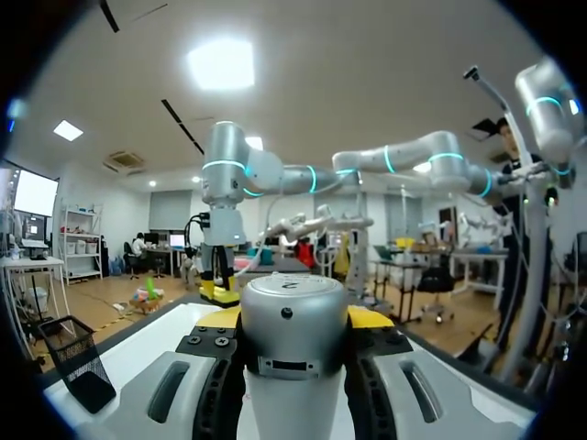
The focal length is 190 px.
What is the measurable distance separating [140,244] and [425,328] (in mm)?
6192

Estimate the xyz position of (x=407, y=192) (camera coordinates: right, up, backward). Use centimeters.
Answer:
(308.1, 97.6, -479.1)

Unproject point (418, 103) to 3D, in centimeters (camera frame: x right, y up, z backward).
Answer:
(151.4, 155.3, -171.8)

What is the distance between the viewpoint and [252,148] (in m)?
0.444

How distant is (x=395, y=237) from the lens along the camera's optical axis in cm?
508.2

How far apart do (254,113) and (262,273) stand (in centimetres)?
204.7

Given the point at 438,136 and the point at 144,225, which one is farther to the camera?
the point at 144,225

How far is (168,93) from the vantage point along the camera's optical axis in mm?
1480

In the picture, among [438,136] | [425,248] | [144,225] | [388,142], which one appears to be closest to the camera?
[438,136]

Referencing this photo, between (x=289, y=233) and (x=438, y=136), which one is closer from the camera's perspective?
(x=438, y=136)

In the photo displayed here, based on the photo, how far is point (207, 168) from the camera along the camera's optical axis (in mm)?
371

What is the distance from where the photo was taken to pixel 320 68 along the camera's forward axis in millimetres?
1466

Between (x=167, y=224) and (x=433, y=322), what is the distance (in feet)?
19.898

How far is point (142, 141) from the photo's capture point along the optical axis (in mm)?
2304

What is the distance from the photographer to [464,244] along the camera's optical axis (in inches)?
107.10

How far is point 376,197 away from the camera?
545.2 centimetres

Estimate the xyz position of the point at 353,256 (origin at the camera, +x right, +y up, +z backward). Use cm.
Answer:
(65.5, -34.8, -221.4)

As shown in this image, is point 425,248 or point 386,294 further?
point 425,248

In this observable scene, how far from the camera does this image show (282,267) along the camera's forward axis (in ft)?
5.830

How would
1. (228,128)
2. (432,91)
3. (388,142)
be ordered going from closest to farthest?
(228,128)
(432,91)
(388,142)

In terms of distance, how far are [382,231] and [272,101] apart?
470.1 cm

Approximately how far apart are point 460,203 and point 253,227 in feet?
19.508

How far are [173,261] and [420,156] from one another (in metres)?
5.571
